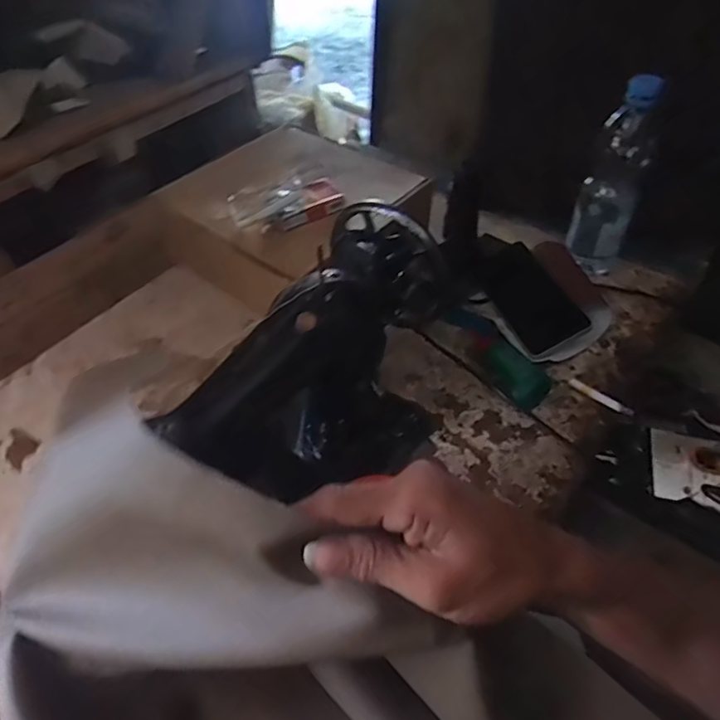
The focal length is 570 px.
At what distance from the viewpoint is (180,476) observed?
0.940 ft

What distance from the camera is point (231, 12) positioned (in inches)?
34.49

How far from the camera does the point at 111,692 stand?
39.6 cm

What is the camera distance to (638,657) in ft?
1.106

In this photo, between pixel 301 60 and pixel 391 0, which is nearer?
pixel 391 0

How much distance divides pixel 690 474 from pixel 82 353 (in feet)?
2.293

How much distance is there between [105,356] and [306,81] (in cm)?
94.8

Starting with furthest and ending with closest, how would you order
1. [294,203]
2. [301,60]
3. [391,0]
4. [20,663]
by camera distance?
[301,60], [391,0], [294,203], [20,663]

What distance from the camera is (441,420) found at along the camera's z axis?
60.4 cm

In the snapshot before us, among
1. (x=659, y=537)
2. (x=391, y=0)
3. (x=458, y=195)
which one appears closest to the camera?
(x=659, y=537)

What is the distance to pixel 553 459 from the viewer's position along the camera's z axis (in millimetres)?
569

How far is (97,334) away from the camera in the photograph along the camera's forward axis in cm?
69.0

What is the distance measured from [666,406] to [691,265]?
0.256m

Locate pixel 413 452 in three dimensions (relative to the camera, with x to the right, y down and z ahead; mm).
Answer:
(55, 95, 590)

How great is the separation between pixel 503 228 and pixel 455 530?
2.073ft

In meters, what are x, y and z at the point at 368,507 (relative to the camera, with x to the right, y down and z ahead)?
(0.004, 0.072, 0.280)

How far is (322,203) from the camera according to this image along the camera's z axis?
2.249 ft

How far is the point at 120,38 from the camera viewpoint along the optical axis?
33.74 inches

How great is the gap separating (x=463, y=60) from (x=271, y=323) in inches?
23.44

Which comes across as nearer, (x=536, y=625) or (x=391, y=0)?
(x=536, y=625)

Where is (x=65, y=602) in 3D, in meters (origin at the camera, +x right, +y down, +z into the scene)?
(-0.189, 0.156, 0.368)

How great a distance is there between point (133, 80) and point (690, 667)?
2.946 ft

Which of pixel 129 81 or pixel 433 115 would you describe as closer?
pixel 129 81
